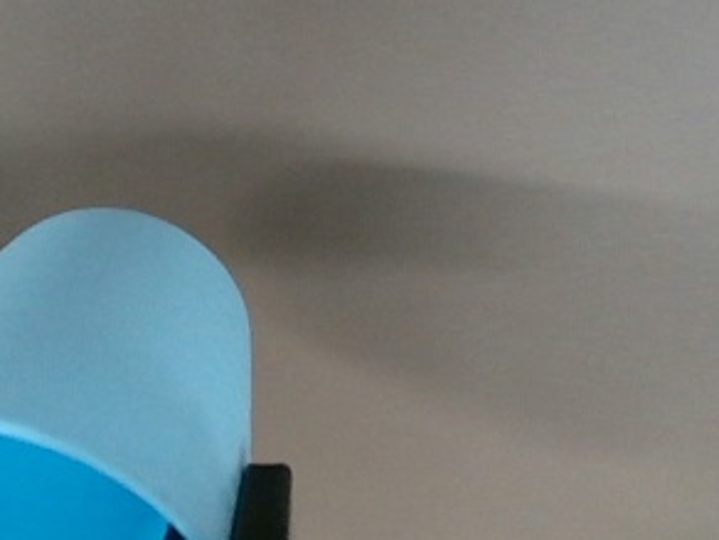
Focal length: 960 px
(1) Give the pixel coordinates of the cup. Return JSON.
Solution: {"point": [25, 417]}
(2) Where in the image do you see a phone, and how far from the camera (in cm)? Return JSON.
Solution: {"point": null, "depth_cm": null}
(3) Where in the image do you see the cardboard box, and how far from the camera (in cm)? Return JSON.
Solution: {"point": null, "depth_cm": null}
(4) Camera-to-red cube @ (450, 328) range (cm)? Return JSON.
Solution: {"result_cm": null}
